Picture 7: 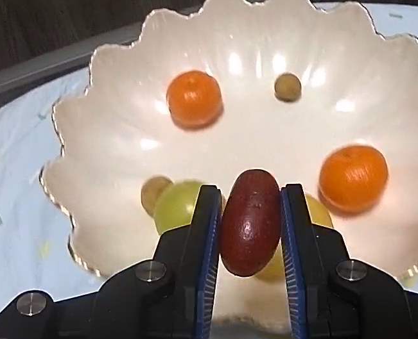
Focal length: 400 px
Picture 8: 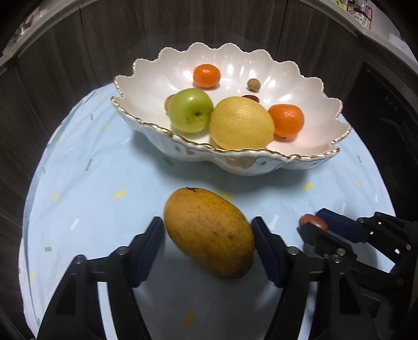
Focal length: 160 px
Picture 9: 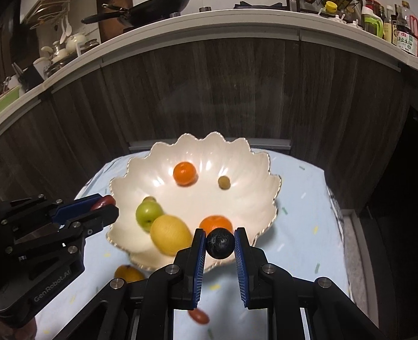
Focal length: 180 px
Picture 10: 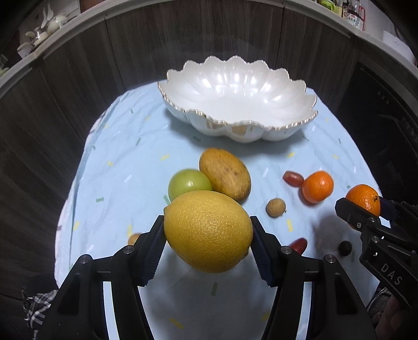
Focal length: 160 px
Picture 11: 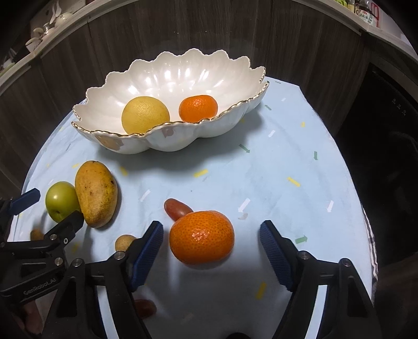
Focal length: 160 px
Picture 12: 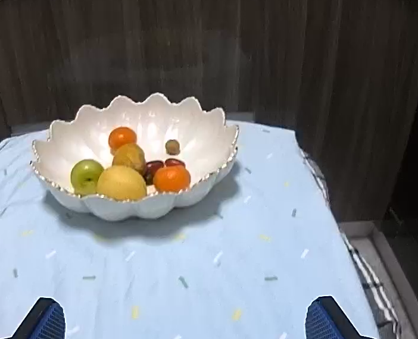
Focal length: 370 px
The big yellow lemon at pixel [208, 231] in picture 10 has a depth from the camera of 8.5 cm.
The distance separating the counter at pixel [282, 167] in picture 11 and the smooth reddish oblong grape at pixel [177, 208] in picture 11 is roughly 11.6 cm.
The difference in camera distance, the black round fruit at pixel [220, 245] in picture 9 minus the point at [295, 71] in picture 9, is -28.5 cm.
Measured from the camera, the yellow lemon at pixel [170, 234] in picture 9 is 22.5 cm away.
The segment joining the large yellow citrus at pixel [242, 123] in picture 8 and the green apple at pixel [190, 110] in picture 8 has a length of 5.2 cm.
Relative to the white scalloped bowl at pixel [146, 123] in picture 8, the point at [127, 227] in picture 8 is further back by 3.4 cm.
